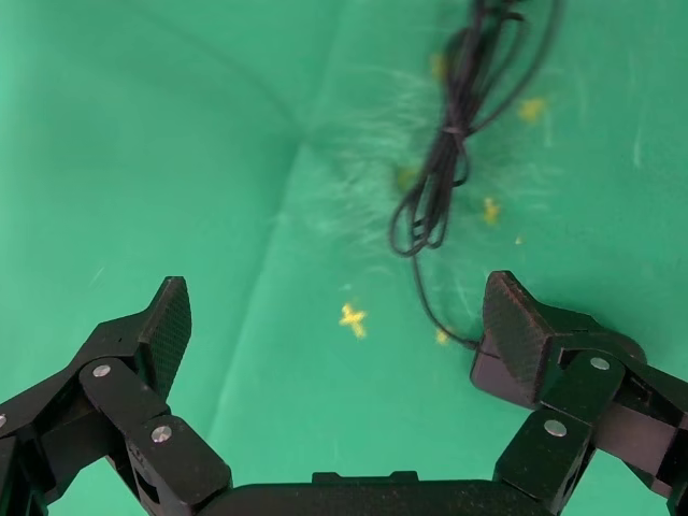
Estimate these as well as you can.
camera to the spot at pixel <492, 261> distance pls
26.8 cm.

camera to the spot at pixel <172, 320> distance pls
12.5 cm.

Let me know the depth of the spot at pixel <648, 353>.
27.4 cm.

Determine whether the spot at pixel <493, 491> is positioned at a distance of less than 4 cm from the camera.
No.

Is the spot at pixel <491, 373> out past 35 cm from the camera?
No.

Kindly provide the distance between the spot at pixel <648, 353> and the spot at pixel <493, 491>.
25.4 cm.

